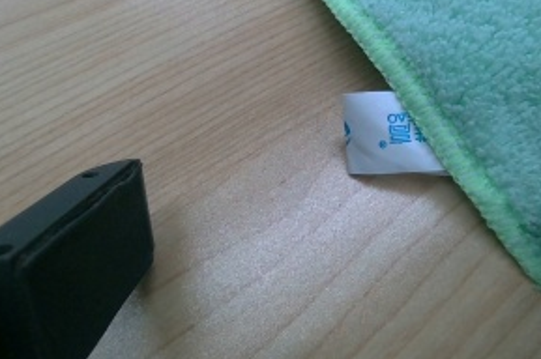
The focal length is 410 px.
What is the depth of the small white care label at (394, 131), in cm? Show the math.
Physical size ≈ 1.9 cm
Edge pixels: (394, 96), (394, 172)
Apparent size = 172 − 96 = 76 px
Depth = focal length × physical size / apparent size = 410 × 1.9 / 76 = 10.2 cm
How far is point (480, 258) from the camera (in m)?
0.097
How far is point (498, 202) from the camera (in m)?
0.090
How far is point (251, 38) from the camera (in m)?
0.123
